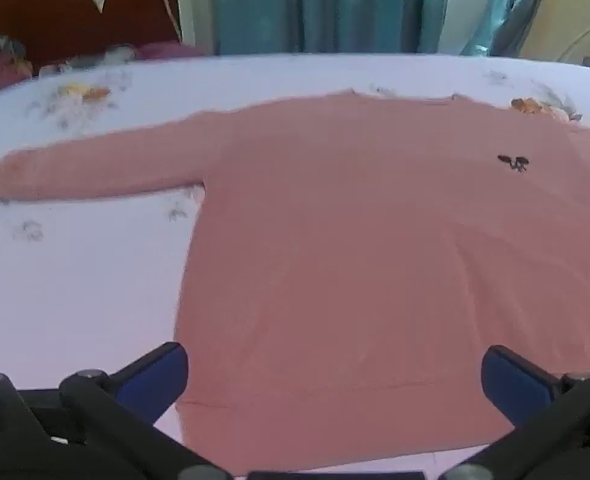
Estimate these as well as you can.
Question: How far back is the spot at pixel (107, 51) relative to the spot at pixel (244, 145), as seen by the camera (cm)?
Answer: 102.1 cm.

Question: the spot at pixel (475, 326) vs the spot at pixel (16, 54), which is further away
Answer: The spot at pixel (16, 54).

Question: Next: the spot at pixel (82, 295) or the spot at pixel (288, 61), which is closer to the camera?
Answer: The spot at pixel (82, 295).

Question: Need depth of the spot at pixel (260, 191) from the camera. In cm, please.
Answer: 47.5 cm.

